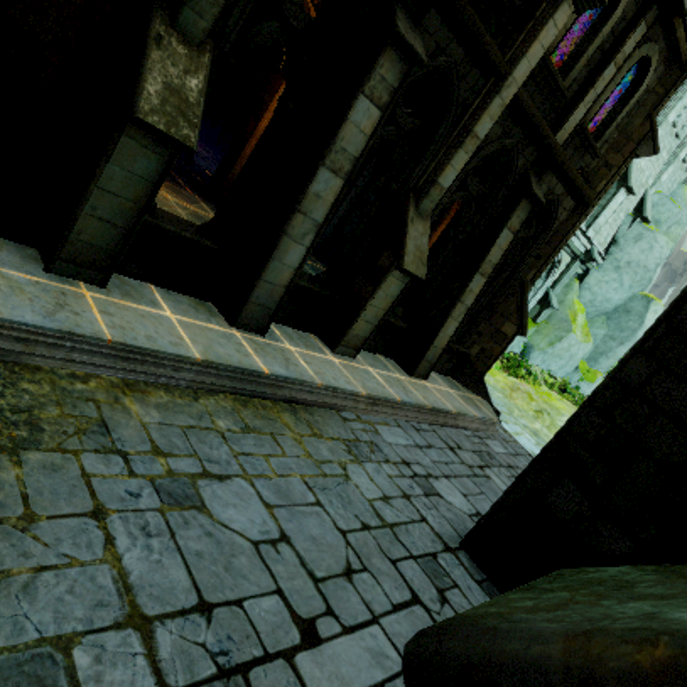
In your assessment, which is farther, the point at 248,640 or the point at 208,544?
the point at 208,544

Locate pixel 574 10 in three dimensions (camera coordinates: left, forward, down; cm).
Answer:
(-377, 879, -542)

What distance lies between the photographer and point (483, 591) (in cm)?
644

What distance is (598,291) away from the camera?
24.2 meters

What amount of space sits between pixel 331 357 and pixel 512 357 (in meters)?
14.3

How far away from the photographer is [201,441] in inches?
220

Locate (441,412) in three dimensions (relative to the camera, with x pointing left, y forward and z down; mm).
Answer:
(-2031, 11211, 1444)

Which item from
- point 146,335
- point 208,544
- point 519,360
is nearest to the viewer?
point 208,544

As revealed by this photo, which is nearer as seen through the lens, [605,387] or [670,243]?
[605,387]

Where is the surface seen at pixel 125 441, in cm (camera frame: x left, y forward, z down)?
(196, 487, 88)

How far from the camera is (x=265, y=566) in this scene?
4599mm

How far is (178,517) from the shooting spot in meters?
4.47

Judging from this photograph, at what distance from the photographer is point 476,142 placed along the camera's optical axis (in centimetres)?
931

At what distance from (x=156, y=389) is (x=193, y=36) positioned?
12.5ft

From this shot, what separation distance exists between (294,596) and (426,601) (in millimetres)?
1753

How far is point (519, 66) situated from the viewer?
880cm

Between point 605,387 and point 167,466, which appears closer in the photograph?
point 167,466

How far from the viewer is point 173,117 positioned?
5635mm

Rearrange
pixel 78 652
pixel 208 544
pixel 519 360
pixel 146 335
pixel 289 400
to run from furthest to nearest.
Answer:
pixel 519 360 > pixel 289 400 > pixel 146 335 > pixel 208 544 > pixel 78 652

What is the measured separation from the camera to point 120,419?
200 inches

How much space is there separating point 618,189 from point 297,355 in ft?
58.8

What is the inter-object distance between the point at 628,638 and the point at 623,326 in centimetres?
2694

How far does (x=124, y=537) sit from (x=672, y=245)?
28.1 m
